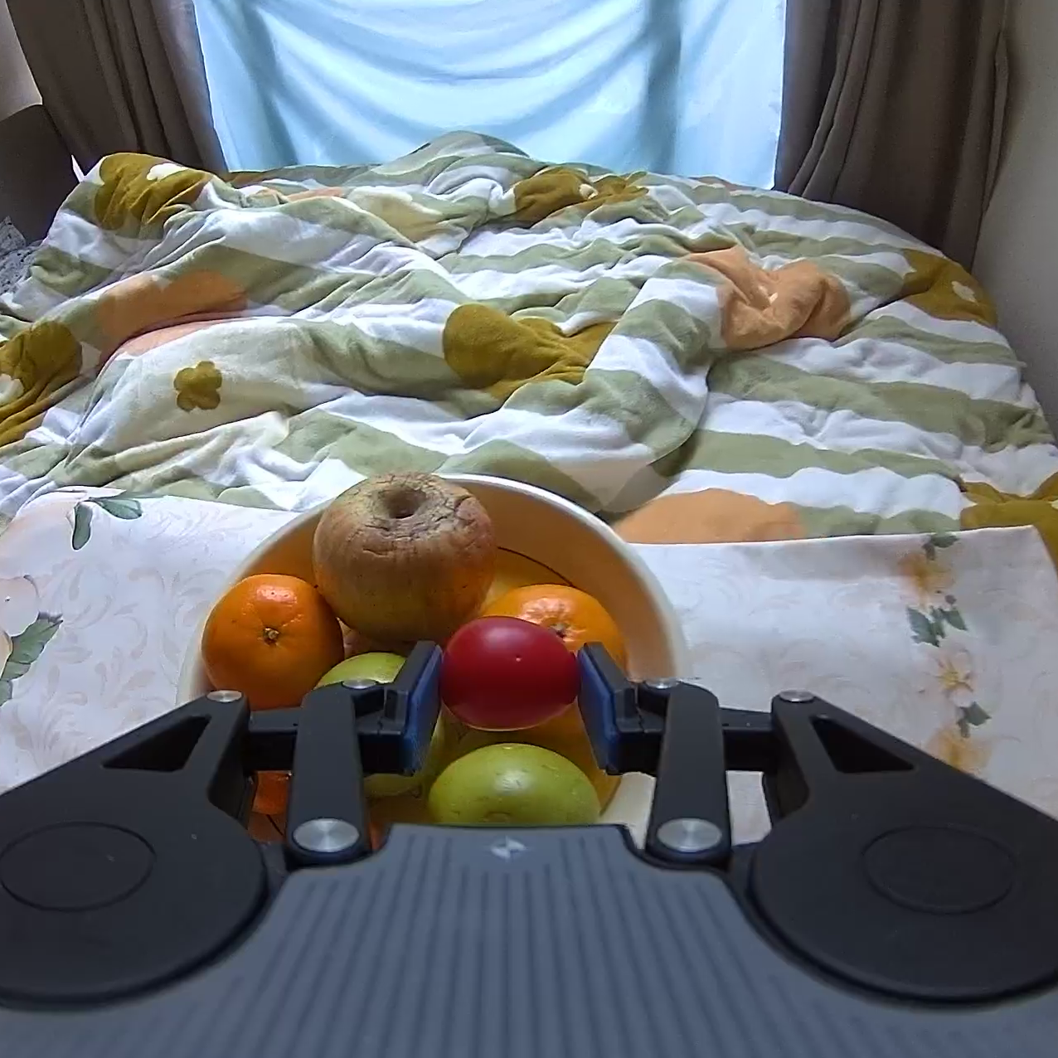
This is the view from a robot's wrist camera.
the depth move for the red tomato at (507, 672) to reach the bowl at (540, 526), relative to the camera, is farther
the red tomato at (507, 672) is the destination; in depth from the camera, the wrinkled brownish apple goes closer
